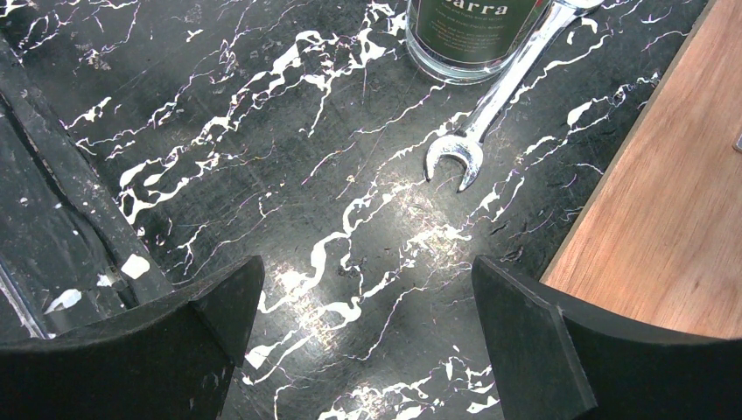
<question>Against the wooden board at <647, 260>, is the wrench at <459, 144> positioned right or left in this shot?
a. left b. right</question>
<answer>a.</answer>
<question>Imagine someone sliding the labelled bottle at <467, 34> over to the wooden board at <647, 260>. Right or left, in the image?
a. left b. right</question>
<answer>b.</answer>
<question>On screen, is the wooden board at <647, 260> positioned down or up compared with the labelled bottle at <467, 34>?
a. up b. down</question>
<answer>b.</answer>
